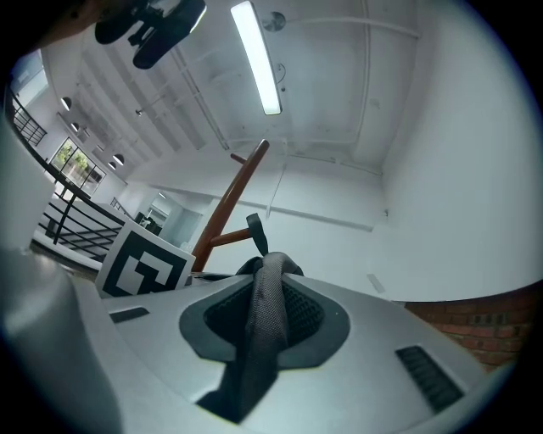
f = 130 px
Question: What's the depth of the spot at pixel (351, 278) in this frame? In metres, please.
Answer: 1.07 metres

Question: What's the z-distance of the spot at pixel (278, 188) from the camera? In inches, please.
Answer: 71 inches

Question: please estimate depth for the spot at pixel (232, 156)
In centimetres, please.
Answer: 37 centimetres

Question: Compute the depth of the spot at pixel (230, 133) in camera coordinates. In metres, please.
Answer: 2.44 metres

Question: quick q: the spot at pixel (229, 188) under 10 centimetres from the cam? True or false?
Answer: false

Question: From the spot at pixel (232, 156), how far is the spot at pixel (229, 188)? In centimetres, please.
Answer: 15 centimetres

